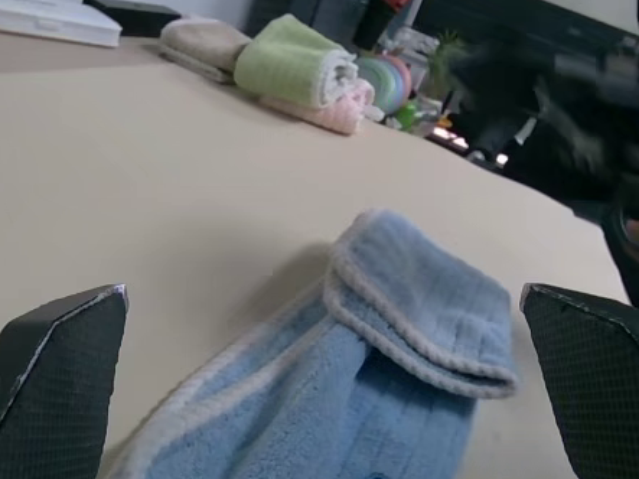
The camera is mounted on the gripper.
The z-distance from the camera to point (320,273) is 0.356 m.
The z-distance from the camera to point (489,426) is 0.288 m.
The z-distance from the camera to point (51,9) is 0.639 m.
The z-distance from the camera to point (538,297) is 0.099 m.
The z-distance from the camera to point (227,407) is 0.210 m.
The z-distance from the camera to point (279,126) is 0.650 m.
